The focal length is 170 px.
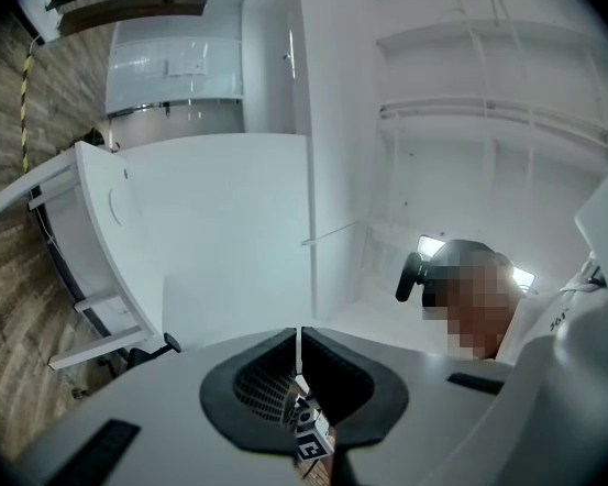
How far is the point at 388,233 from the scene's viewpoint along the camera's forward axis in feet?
7.391

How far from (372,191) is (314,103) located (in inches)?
57.13

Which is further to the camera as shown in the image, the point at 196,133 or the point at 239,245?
the point at 196,133

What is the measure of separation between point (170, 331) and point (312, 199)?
1862 mm

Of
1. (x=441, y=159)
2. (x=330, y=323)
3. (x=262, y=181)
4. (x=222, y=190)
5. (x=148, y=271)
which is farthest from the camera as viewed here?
(x=330, y=323)

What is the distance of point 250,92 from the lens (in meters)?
2.560

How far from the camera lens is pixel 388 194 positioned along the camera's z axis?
2266mm

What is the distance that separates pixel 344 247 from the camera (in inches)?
89.16

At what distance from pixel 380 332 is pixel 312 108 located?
10.319 feet

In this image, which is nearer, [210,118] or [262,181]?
[262,181]

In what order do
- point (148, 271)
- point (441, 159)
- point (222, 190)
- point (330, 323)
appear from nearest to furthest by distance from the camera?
point (148, 271) → point (222, 190) → point (441, 159) → point (330, 323)

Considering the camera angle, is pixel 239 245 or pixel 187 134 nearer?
pixel 239 245

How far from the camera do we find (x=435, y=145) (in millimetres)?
1625

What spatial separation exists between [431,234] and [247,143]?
2.462 meters

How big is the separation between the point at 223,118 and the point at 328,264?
3357 mm

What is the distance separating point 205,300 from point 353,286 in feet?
7.531

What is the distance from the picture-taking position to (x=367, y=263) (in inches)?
104.68

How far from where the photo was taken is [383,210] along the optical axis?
2.376 meters

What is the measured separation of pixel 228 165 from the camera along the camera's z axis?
3.692 feet

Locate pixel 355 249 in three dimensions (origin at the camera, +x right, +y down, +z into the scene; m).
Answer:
(0.783, 0.092, 2.451)

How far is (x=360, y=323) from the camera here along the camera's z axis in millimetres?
2525

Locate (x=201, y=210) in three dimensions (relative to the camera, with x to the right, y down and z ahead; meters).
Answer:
(-0.756, -0.241, 1.104)

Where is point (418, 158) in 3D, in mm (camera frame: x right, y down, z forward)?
(1557, -1148, 1861)
